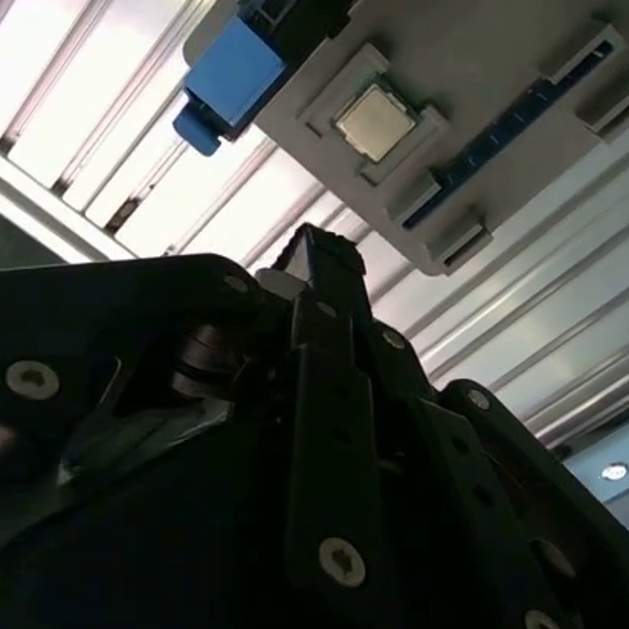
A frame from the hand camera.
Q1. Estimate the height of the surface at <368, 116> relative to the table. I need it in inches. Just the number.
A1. 0.8

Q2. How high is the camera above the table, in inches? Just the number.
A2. 14.0

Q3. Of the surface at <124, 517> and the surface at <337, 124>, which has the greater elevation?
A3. surface at <124, 517>

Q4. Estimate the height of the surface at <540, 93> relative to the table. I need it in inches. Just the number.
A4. 0.8

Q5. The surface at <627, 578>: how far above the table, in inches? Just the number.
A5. 11.8

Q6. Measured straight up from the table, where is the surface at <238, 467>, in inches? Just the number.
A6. 11.8

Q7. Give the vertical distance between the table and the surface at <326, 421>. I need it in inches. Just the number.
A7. 11.5

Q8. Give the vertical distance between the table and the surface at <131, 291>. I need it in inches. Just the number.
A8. 10.7

